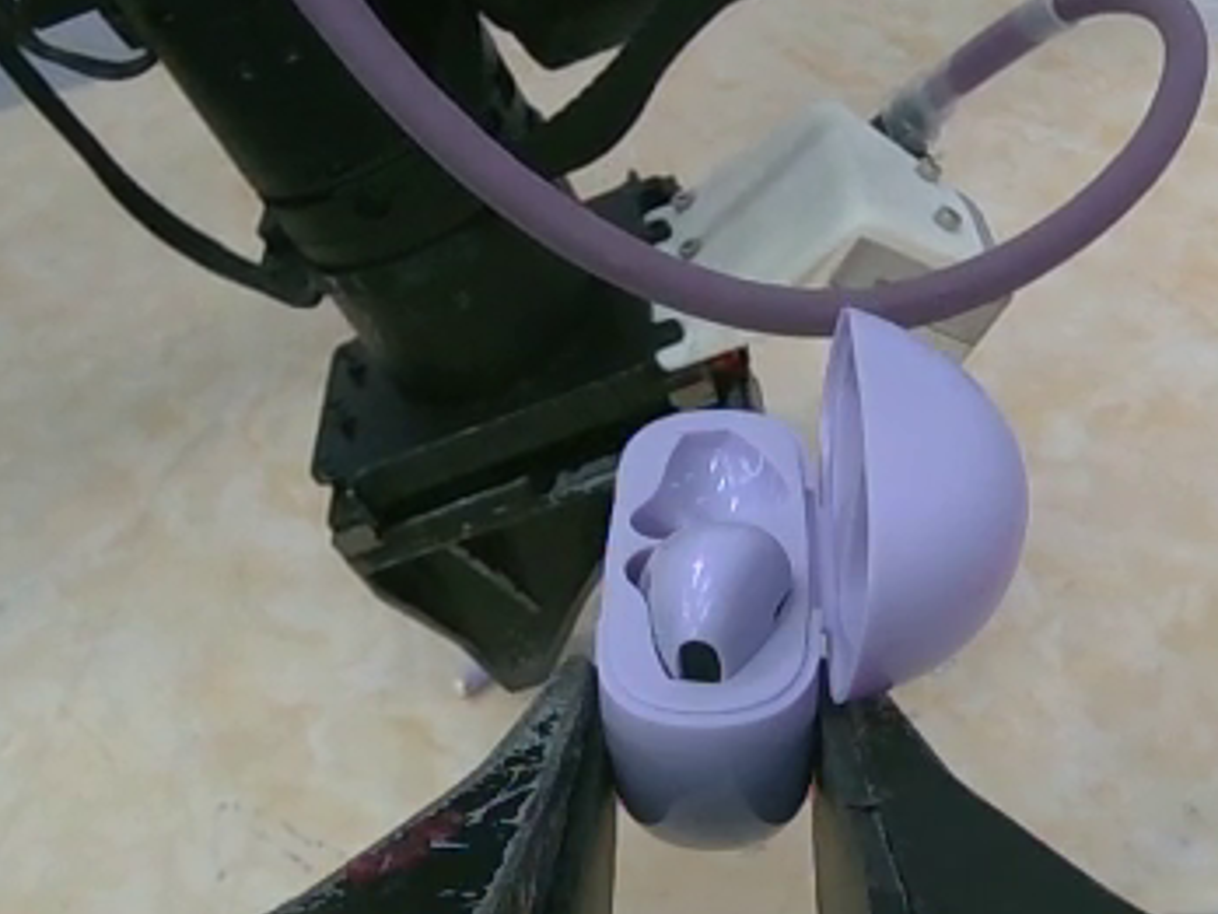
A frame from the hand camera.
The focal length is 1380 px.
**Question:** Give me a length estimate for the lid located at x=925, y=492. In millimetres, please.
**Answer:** approx. 31 mm

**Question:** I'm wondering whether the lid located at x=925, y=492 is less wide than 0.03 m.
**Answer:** yes

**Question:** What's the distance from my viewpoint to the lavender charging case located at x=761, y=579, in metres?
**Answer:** approx. 0.124 m

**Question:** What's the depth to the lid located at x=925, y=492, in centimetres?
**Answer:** approx. 11.6 cm

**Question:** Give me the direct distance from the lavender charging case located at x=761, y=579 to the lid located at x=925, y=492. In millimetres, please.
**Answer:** approx. 18 mm

